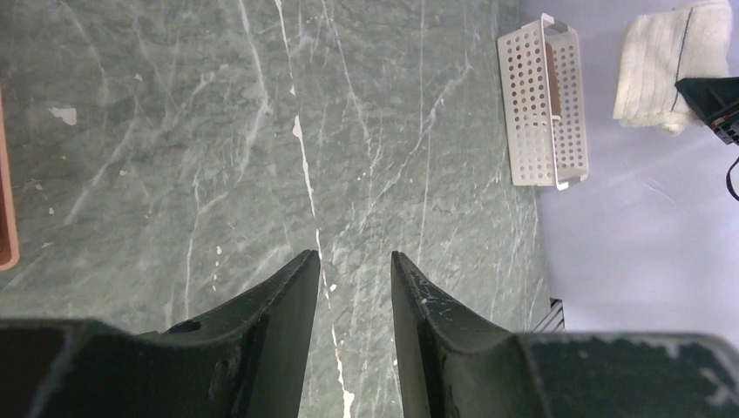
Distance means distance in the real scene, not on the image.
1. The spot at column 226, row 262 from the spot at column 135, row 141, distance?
4.5 inches
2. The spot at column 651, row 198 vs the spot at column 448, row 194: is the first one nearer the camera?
no
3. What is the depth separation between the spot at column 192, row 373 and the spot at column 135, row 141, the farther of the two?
8.6 inches
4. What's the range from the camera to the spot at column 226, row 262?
12.3 inches
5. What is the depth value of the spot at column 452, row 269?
21.8 inches
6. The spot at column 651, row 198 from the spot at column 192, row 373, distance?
34.5 inches
